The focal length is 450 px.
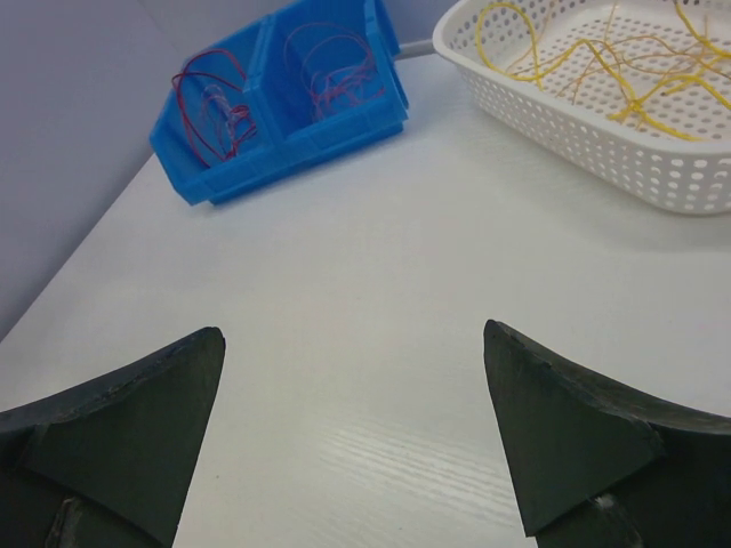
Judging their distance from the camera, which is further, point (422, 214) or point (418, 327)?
point (422, 214)

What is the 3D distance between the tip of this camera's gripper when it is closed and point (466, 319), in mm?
216

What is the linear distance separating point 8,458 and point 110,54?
896 mm

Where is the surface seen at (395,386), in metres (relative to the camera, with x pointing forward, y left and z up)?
(0.340, -0.021, -0.082)

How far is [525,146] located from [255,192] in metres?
0.335

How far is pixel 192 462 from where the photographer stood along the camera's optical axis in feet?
0.401

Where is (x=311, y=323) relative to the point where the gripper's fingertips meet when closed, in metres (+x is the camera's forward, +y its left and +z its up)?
(0.265, 0.047, -0.023)

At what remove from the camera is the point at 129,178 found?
807mm

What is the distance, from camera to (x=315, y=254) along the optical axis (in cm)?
46.7

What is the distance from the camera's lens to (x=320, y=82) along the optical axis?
0.672 m

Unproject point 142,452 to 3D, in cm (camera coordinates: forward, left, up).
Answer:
(9.5, 4.8, -3.7)

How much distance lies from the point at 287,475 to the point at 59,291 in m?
0.521

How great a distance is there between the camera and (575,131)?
1.081 ft

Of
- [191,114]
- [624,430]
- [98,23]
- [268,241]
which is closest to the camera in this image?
[624,430]

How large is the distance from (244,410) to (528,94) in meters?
0.344

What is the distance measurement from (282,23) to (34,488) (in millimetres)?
682

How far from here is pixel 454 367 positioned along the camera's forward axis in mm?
330

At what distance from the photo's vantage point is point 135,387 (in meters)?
0.093

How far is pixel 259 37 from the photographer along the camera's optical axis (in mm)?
590

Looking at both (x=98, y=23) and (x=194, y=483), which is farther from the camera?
(x=98, y=23)

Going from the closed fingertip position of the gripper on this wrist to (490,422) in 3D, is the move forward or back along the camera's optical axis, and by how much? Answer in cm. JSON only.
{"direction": "forward", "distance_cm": 14.7}

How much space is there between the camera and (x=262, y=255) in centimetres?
50.3

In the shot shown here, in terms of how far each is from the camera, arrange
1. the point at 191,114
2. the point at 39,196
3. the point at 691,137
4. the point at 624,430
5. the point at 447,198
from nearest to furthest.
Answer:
1. the point at 624,430
2. the point at 691,137
3. the point at 447,198
4. the point at 191,114
5. the point at 39,196

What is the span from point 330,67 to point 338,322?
0.447 metres

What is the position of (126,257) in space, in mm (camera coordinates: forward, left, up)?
(630, 339, 28)

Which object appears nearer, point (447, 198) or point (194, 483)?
point (194, 483)

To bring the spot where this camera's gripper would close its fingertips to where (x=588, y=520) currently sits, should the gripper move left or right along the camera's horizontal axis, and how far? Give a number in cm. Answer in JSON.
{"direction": "right", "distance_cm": 4.5}
